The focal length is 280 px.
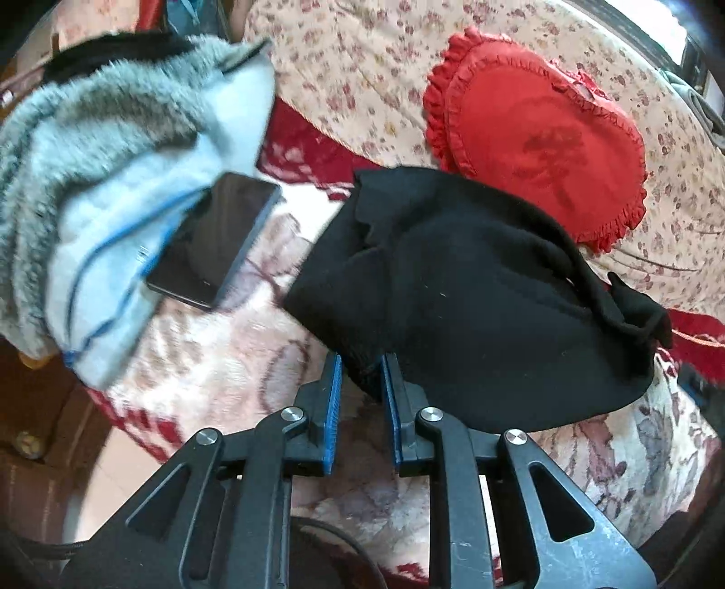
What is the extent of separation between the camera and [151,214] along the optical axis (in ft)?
0.622

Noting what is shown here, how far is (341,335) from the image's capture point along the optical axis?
0.438 feet

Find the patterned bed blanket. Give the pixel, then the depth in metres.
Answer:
(218, 363), 0.169 metres

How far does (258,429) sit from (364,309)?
0.281 ft

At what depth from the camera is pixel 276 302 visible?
19.4 cm

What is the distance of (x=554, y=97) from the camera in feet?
0.791

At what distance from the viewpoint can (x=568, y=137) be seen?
10.39 inches

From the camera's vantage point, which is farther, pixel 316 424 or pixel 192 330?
pixel 192 330

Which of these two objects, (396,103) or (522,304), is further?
(396,103)

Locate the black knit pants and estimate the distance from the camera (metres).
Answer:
[476, 295], 0.194 metres

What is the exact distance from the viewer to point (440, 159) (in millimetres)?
416

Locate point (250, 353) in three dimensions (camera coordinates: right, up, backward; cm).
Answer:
(-7.3, -3.8, -17.4)

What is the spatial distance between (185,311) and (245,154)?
19.8 centimetres

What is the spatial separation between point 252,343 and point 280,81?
49.8 centimetres

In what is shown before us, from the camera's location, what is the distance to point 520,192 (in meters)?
0.344

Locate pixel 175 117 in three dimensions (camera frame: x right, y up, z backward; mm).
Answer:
(-175, 170, -180)

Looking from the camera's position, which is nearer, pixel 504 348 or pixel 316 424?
pixel 316 424

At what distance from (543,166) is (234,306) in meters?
0.422

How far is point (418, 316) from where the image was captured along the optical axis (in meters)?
0.175
